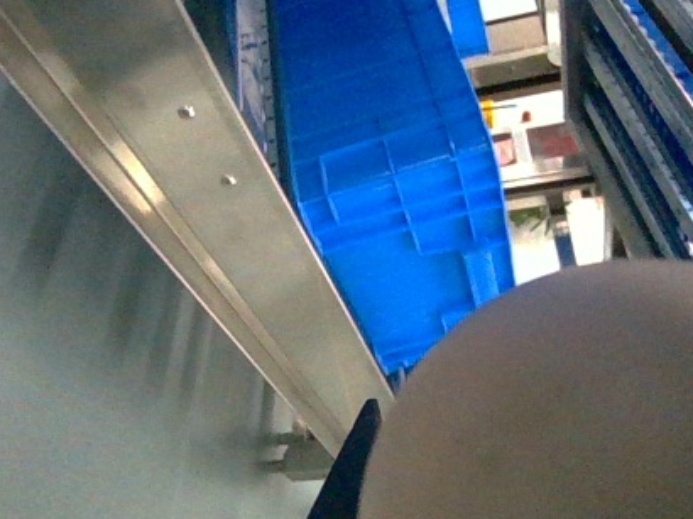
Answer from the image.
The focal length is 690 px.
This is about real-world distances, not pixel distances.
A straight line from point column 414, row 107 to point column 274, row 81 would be 14.1 centimetres long.
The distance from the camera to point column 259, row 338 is 57.3 centimetres.
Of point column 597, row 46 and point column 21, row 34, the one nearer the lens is point column 21, row 34.
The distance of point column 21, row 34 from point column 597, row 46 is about 123.9 centimetres.
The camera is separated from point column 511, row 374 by 7.2 centimetres.
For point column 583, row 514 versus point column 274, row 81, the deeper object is point column 274, row 81.
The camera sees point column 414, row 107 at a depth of 53.5 centimetres.
